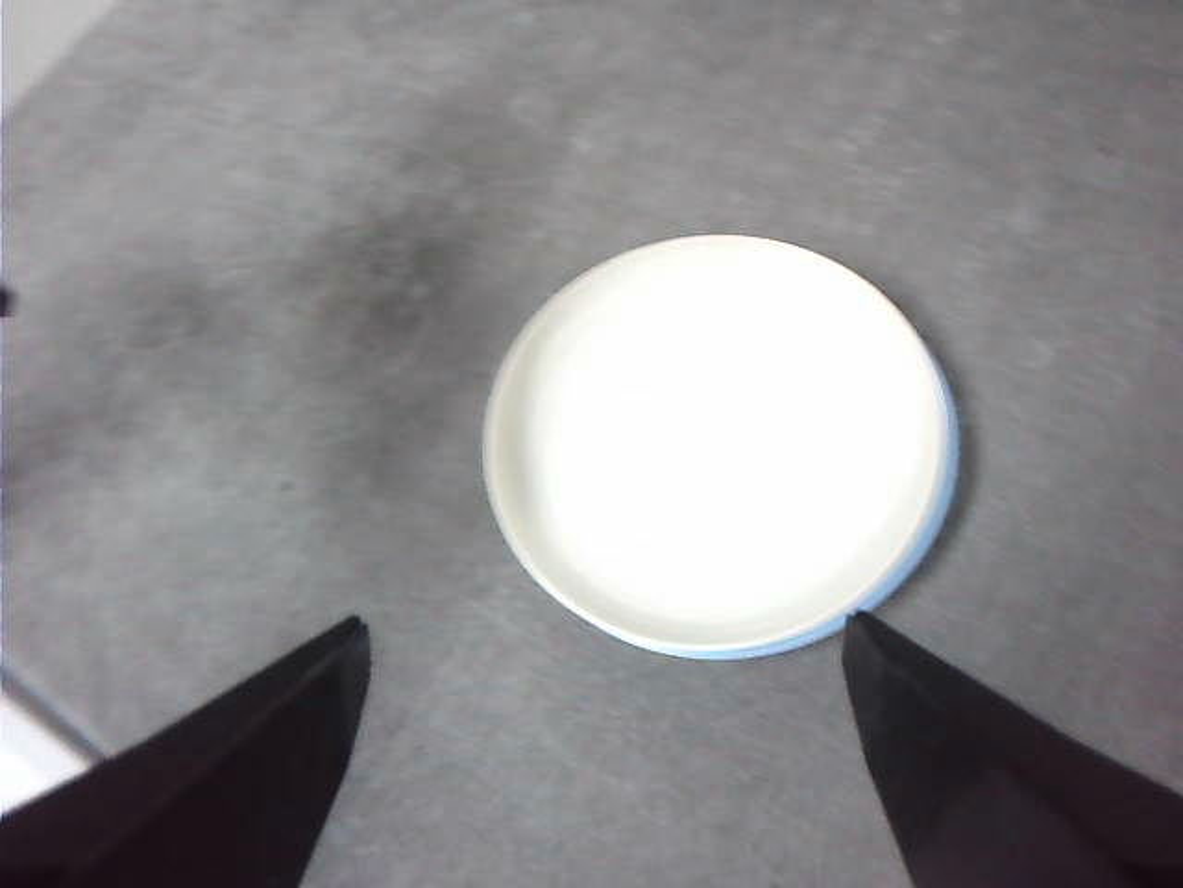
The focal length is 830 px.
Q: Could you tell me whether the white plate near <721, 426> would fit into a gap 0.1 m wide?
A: No.
